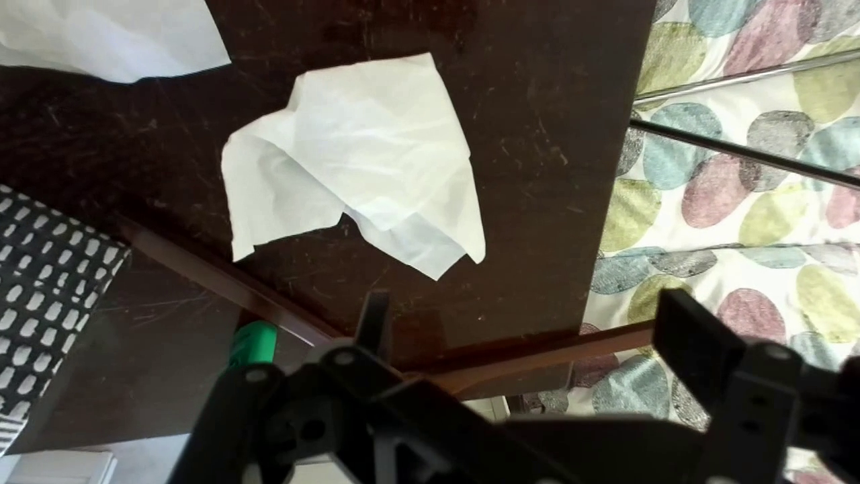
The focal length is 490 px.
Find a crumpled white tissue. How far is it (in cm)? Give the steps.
Position in the image: (383, 148)
Opposite edges: (226, 194), (469, 161)
Apparent size = sqrt((469 - 226)**2 + (194 - 161)**2) = 245 px
True size ~ 13.9 cm
Distance from the camera = focal length * true size / apparent size = 490 * 13.9 / 245 = 27.8 cm
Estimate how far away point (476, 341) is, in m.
0.415
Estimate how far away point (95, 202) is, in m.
0.298
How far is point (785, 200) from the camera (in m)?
0.834
